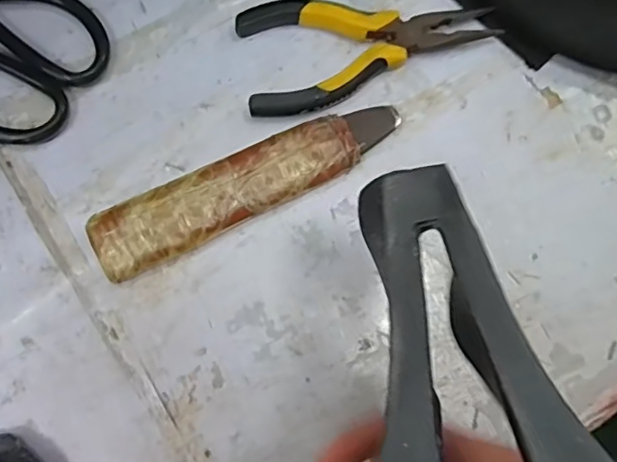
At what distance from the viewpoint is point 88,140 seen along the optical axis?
0.341 metres

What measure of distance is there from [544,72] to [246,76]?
0.602 feet

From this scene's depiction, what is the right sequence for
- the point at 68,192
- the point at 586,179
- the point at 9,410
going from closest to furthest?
1. the point at 9,410
2. the point at 68,192
3. the point at 586,179

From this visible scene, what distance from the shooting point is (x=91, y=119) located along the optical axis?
13.56 inches

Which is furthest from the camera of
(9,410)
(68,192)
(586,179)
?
(586,179)

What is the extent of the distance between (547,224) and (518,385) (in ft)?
0.568

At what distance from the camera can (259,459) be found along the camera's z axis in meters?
0.312

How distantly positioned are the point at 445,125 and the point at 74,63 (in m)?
0.231

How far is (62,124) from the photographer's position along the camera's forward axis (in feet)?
1.120

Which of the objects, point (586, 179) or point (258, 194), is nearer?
point (258, 194)

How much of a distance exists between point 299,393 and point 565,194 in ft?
0.648

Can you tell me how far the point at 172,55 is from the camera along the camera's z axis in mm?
358

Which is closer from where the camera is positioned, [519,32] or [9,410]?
[9,410]

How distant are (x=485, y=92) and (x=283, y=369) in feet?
0.688

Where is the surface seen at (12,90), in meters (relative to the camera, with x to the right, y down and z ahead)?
(-0.183, -0.087, 0.341)

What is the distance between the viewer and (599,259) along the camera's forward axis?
0.358 m

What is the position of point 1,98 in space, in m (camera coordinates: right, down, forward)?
(-0.188, -0.082, 0.339)

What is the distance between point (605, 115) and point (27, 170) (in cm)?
35.2

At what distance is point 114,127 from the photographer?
1.131 feet

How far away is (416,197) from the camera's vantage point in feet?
0.772

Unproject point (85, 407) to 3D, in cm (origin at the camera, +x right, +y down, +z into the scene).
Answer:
(-12.3, 9.8, 30.7)

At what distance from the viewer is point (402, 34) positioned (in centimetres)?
36.3
